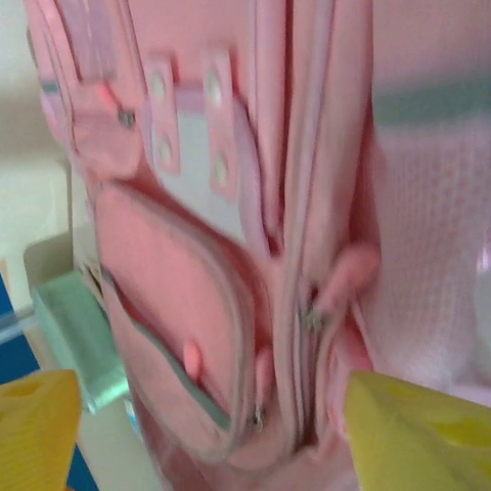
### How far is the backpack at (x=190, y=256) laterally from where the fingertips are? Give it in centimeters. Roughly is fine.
left: 1

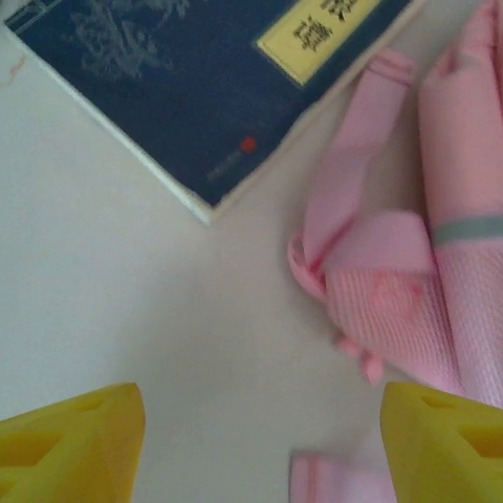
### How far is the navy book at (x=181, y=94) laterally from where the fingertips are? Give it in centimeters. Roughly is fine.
left: 4

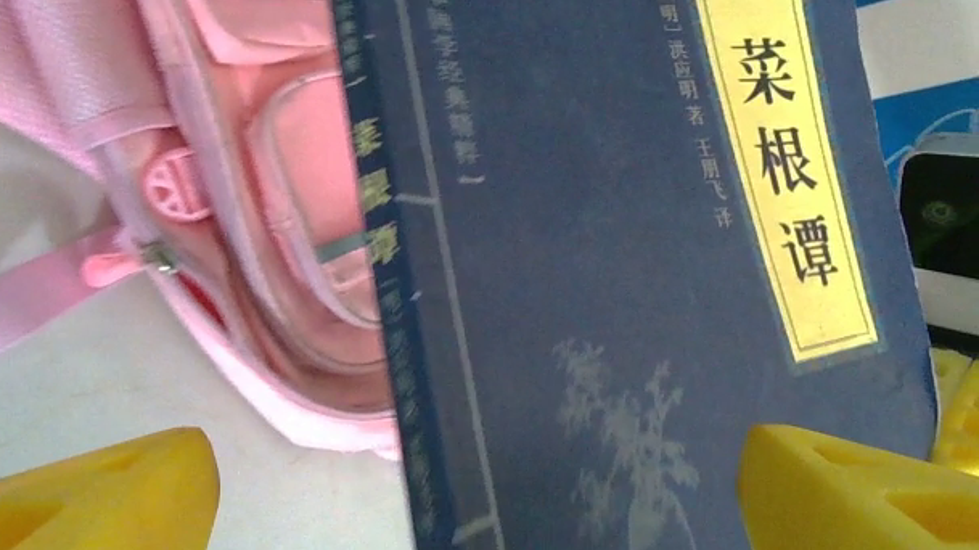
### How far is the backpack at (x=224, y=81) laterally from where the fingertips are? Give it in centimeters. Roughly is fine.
left: 12

